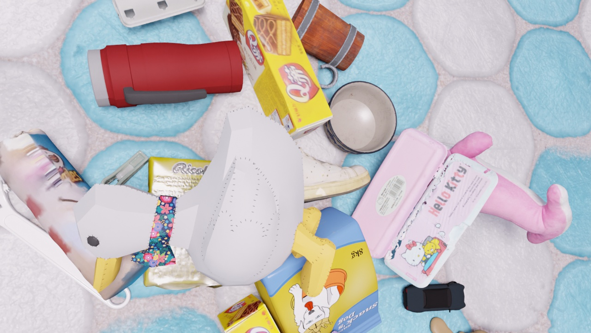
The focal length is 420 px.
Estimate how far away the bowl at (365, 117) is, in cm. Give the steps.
Edge pixels: (324, 124), (396, 123)
Actual span across the view ≈ 11.7 cm
Apparent span = √((396 - 324)² + (124 - 123)²) = 72 px
Depth = focal length · actual span / apparent span = 420 · 11.7 / 72 = 68.2 cm
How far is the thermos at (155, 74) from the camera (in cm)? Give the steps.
Edge pixels: (90, 79), (242, 65)
Actual span across the view ≈ 21.4 cm
Apparent span = √((242 - 90)² + (79 - 65)²) = 153 px
Depth = focal length · actual span / apparent span = 420 · 21.4 / 153 = 58.7 cm
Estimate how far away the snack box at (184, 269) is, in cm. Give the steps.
Edge pixels: (186, 159), (182, 289)
Actual span across the view ≈ 18.4 cm
Apparent span = √((186 - 182)² + (289 - 159)²) = 130 px
Depth = focal length · actual span / apparent span = 420 · 18.4 / 130 = 59.4 cm
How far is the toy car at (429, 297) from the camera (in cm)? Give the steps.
Edge pixels: (402, 300), (464, 295)
Actual span across the view ≈ 10.0 cm
Apparent span = √((464 - 402)² + (300 - 295)²) = 62 px
Depth = focal length · actual span / apparent span = 420 · 10.0 / 62 = 67.7 cm
